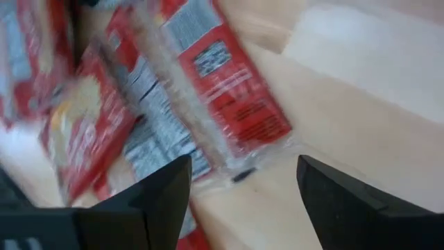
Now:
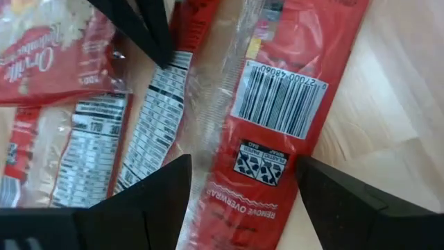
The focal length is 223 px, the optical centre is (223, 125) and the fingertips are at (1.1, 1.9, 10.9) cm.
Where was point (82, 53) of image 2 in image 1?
[105, 111]
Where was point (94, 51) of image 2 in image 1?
[110, 103]
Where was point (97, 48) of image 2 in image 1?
[110, 100]
